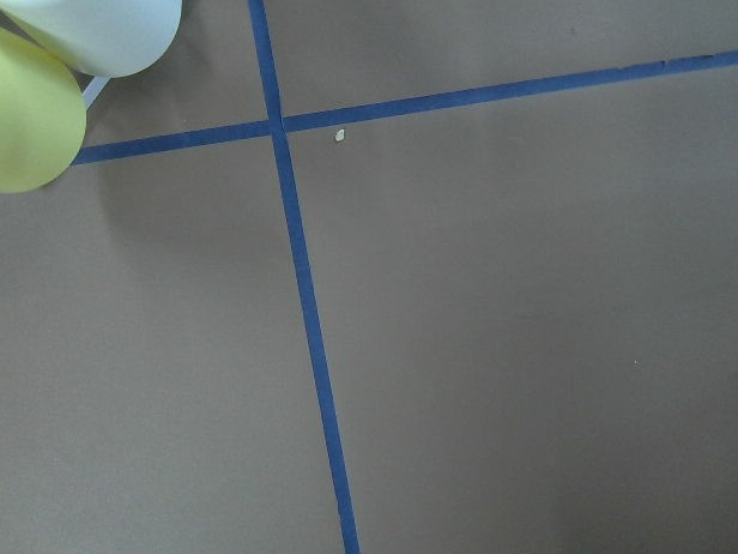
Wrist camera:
Check whether the distance from the camera to the spot at (729,97) is below 66 centimeters. True or false?
Answer: true
Not the pixel distance, the real one: how far is the spot at (143,158) from the spot at (379,260)? (in cm)
Answer: about 16.6 centimeters
please estimate depth for the spot at (379,260)
(in cm)
Answer: about 37.4 centimeters
What depth does the camera see the spot at (637,20) at? (in cm)
Answer: about 37.9 centimeters
Let me know the depth of the spot at (617,221). (in cm)
Answer: about 38.6 centimeters
